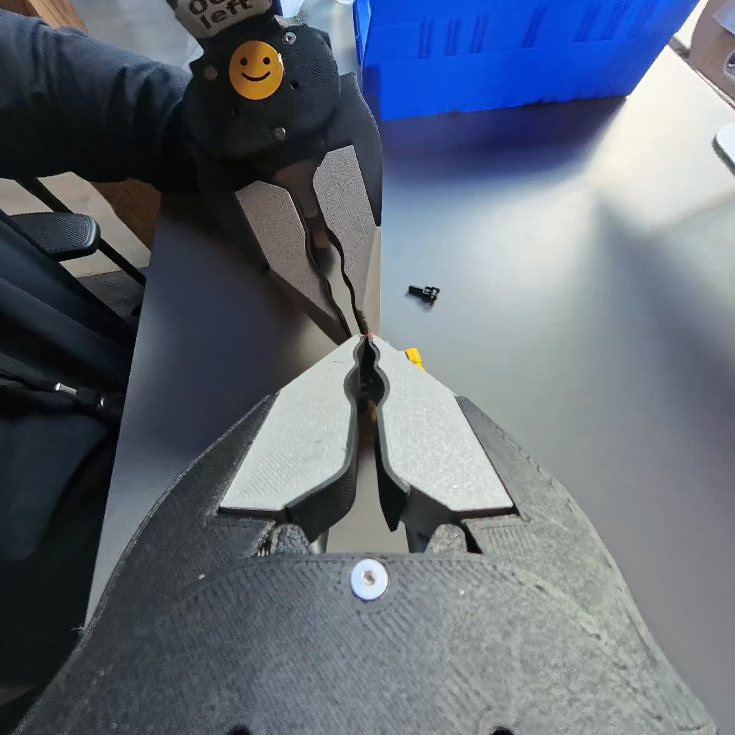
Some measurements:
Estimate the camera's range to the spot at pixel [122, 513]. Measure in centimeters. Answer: About 19.1 cm.
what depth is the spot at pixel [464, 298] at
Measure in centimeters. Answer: The camera is 24.1 cm from the spot at pixel [464, 298].
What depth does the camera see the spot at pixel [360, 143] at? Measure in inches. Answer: Roughly 5.9 in from the viewpoint.
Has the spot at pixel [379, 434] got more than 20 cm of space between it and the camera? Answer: No.
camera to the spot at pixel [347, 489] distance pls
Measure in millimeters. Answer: Approximately 75 mm.
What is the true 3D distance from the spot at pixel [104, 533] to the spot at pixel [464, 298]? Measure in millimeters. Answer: roughly 287 mm
